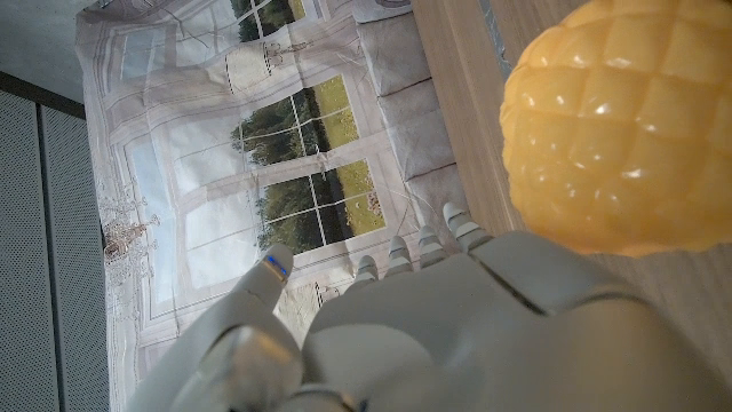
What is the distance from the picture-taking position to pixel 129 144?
0.610m

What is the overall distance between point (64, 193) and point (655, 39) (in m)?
1.752

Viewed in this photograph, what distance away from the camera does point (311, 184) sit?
0.532 m

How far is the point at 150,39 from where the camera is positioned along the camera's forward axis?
0.692 metres

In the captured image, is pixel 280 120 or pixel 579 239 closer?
pixel 579 239

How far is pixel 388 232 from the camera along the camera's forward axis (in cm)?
49.6

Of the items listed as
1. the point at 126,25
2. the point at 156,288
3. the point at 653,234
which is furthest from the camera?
the point at 126,25

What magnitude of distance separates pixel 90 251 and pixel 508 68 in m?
1.664

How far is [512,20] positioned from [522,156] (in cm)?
18.7

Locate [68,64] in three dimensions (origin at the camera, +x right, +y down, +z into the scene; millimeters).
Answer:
(-1254, -584, 1094)

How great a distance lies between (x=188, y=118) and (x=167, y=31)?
1.041 feet

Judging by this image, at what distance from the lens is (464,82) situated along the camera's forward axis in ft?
1.218

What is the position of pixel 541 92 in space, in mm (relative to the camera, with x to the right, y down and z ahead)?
(74, -45, 104)

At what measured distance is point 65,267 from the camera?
3.480 ft

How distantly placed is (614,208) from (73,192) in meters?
1.758

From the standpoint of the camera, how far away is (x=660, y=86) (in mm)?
79

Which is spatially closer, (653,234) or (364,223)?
(653,234)

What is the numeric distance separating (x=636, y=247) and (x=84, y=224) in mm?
1730

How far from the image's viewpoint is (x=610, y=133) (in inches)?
3.41

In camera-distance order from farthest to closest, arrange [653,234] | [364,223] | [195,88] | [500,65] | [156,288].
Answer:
[195,88]
[156,288]
[364,223]
[500,65]
[653,234]

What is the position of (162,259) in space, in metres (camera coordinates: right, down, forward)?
(-0.435, 0.094, 0.562)

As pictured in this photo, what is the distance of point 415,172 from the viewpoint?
51.6 centimetres

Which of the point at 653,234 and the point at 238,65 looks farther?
the point at 238,65
